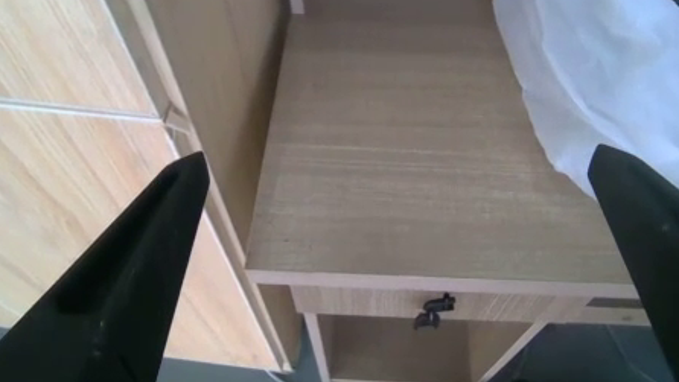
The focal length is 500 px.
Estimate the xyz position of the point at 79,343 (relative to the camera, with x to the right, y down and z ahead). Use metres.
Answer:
(-0.039, 0.023, 0.077)

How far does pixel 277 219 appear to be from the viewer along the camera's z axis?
44.6cm

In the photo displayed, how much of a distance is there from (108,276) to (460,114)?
1.510 feet

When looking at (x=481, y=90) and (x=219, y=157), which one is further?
(x=481, y=90)

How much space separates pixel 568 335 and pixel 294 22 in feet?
3.029

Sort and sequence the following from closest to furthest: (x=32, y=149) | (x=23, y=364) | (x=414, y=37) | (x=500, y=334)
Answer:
(x=23, y=364) → (x=32, y=149) → (x=414, y=37) → (x=500, y=334)

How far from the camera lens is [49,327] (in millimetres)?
79

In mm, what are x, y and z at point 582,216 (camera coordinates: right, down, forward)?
(217, 23, 446)

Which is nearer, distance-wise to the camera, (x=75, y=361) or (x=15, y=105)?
(x=75, y=361)

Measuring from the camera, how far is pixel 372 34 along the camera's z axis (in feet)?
1.909

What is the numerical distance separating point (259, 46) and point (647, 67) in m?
0.367

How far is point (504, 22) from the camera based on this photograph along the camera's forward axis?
541 mm

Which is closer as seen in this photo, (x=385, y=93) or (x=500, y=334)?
(x=385, y=93)

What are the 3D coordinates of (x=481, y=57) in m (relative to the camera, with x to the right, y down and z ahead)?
(0.160, -0.150, 0.561)

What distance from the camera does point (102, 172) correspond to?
0.439m

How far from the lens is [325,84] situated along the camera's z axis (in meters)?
0.536

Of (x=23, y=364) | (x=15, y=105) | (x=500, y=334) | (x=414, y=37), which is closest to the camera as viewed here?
(x=23, y=364)

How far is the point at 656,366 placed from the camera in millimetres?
1075

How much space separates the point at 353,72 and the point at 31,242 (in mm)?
430

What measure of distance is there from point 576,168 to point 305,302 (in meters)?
0.291

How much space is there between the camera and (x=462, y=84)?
0.536m

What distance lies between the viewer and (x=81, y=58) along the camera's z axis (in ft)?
1.055

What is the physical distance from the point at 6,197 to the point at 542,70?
54.2 cm
